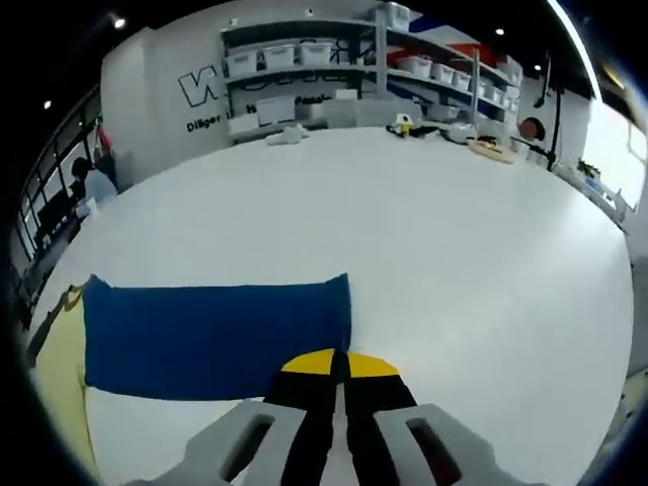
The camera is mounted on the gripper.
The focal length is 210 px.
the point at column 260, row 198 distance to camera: 32.5 centimeters
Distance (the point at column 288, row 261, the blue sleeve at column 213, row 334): 10.1 centimeters
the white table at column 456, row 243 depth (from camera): 22.2 centimeters
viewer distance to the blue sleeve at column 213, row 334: 14.4 centimeters
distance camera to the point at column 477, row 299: 16.2 centimeters
